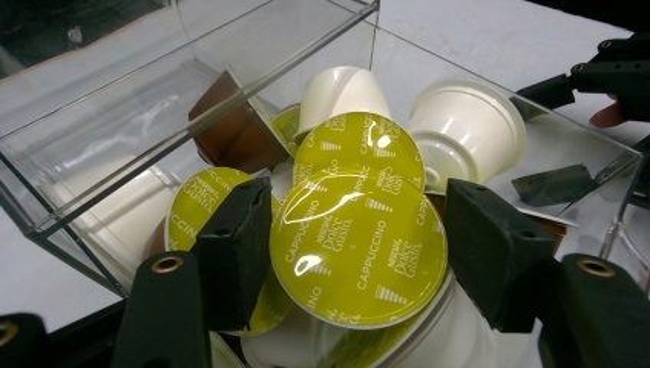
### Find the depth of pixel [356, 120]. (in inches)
5.4 inches.

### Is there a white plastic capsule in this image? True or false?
True.

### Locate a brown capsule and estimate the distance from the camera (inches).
[238, 126], 5.7 inches

